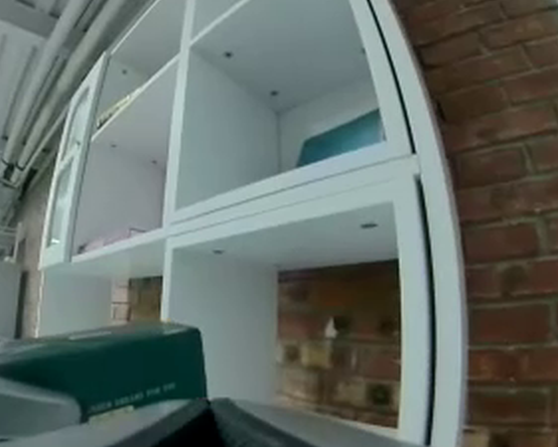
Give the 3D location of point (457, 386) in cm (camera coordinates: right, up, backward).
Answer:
(11.2, -9.3, -16.0)

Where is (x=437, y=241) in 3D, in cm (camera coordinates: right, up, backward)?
(10.3, -1.0, -19.1)

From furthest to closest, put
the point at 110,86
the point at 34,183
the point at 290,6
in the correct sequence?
the point at 34,183, the point at 110,86, the point at 290,6

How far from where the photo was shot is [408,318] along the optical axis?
18.3cm

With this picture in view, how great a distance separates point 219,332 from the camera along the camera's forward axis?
0.382 m

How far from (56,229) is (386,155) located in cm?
84.0

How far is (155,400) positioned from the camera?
18.0 centimetres

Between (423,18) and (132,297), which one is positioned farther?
(132,297)

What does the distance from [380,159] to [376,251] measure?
0.169 m

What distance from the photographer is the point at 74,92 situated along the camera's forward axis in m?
1.682

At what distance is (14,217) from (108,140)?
404.5 cm

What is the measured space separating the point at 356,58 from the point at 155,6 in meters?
0.526

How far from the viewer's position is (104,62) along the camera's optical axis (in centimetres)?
73.6

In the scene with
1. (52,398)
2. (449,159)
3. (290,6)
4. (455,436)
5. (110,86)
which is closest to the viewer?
(52,398)

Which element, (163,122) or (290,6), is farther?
(163,122)

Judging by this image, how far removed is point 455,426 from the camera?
0.504 feet

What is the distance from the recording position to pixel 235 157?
47.9 centimetres

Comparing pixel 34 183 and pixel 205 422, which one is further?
pixel 34 183

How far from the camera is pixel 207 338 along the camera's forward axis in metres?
0.363

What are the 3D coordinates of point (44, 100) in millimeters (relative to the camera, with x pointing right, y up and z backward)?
(-1745, 1020, -1797)

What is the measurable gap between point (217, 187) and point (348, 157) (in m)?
0.239

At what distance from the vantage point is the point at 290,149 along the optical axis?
0.587m

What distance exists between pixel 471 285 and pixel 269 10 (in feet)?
1.610
